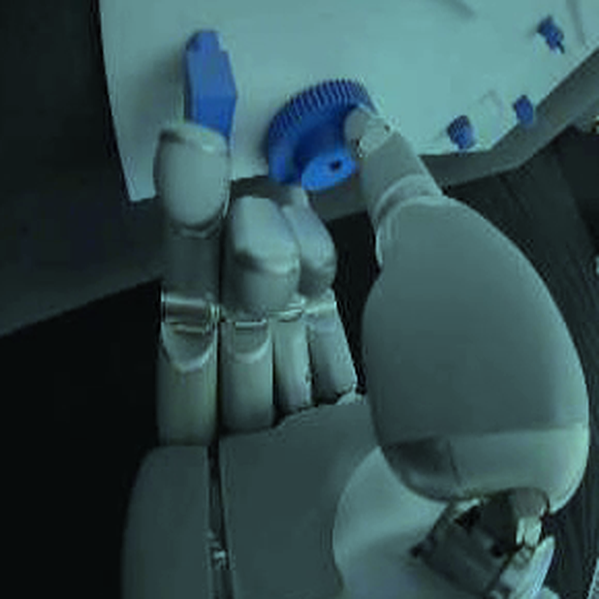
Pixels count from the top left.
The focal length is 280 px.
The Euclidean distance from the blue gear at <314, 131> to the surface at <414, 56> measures 2 inches.
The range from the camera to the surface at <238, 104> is 4 inches.
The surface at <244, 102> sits 4 inches from the camera.
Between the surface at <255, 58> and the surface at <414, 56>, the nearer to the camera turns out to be the surface at <255, 58>.
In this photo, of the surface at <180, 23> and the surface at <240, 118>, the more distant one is the surface at <240, 118>.
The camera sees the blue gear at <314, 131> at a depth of 5 inches.
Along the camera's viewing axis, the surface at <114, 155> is 4 inches out.
